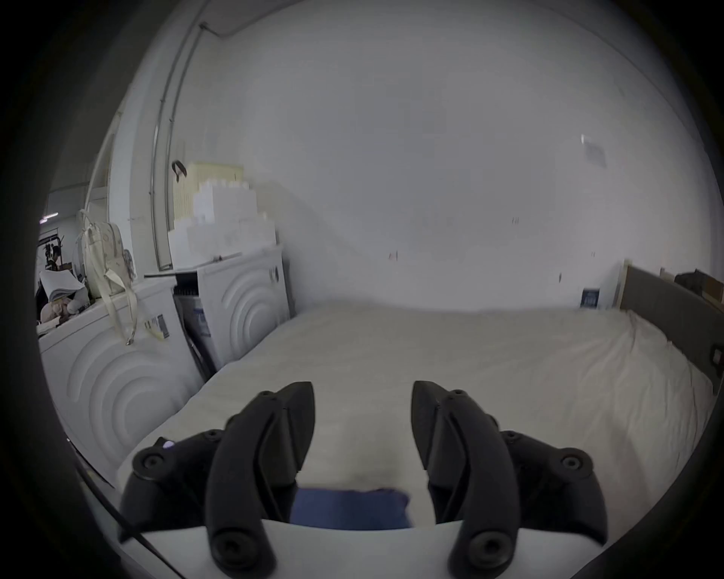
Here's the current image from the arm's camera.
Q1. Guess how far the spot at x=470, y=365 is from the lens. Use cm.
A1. 62.8 centimeters

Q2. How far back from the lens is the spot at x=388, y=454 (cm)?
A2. 35.6 centimeters

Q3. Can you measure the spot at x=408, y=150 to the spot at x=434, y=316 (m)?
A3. 0.864 meters

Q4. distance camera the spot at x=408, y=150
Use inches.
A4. 36.0 inches

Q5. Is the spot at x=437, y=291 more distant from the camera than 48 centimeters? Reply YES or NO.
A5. YES

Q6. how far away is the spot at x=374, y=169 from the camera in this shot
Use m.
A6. 0.987 meters

